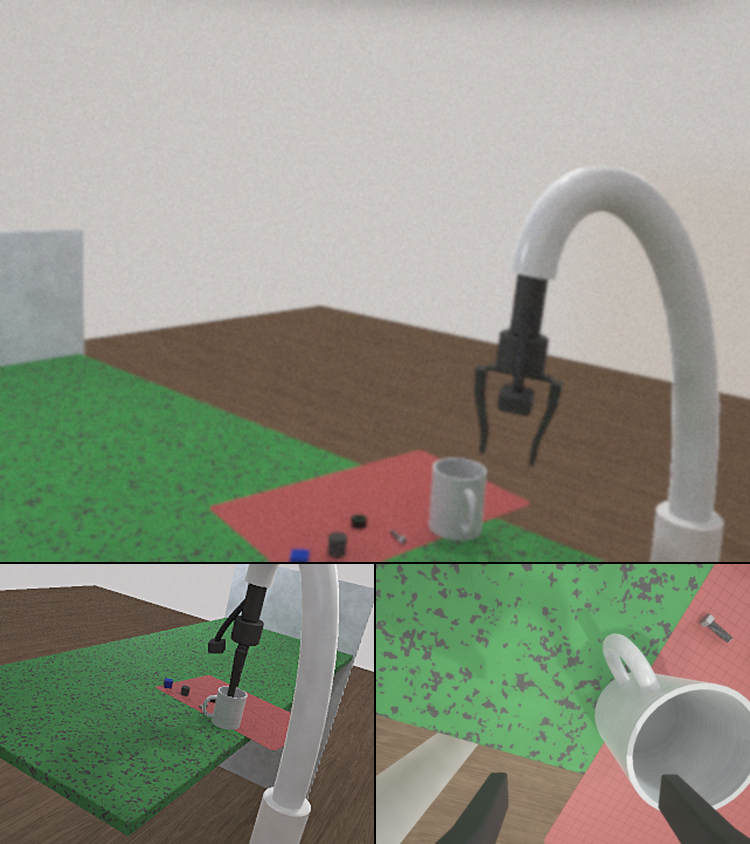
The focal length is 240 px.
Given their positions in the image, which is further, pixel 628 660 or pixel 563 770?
pixel 563 770

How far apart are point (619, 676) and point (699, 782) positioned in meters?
0.087

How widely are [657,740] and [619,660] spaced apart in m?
0.085

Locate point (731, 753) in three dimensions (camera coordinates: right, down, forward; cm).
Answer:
(10.2, 3.0, 14.4)

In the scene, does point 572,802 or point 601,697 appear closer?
point 601,697

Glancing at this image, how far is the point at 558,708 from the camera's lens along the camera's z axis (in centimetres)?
20.5

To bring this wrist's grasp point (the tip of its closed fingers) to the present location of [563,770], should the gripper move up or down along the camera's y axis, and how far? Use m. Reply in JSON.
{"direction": "down", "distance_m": 0.287}

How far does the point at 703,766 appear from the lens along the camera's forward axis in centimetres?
15.9

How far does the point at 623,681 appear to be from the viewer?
17.6cm

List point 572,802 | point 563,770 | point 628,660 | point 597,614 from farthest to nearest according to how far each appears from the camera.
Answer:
point 563,770, point 572,802, point 597,614, point 628,660

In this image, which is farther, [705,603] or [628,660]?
[705,603]

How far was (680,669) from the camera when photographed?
0.204 meters

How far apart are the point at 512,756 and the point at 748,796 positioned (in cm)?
99.1

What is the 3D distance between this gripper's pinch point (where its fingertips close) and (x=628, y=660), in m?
0.072

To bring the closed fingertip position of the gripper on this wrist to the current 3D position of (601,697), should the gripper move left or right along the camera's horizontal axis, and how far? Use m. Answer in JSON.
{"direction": "right", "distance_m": 0.024}

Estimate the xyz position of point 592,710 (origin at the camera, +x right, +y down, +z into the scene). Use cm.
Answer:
(2.6, 0.6, 20.7)

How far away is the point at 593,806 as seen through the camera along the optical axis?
22.5cm

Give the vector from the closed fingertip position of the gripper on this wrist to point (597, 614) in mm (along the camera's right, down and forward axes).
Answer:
(19, -107, 96)

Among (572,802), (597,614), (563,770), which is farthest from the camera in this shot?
(563,770)

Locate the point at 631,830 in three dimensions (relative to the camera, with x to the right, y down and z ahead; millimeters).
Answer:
(67, 124, 233)

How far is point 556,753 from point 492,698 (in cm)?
7.3

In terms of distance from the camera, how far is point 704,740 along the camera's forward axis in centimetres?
16.8

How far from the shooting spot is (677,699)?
20.0 cm

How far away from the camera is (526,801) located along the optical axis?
1.169 metres

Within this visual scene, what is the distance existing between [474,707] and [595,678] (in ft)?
0.342

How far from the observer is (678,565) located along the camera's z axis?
187mm

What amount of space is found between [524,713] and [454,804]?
1.168 metres
